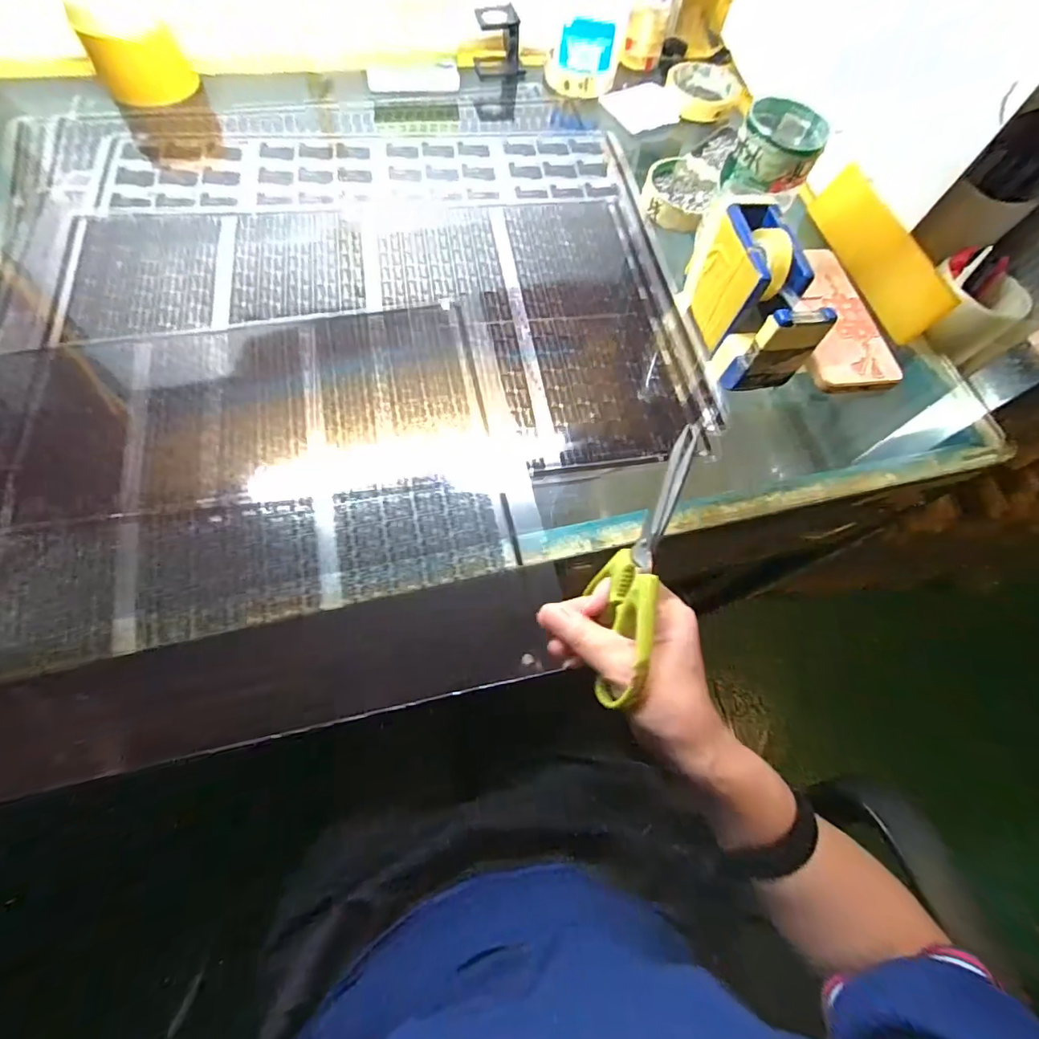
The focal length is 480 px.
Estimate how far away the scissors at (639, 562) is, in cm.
28.9
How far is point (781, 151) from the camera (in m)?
0.365
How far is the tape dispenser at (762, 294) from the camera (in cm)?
38.0
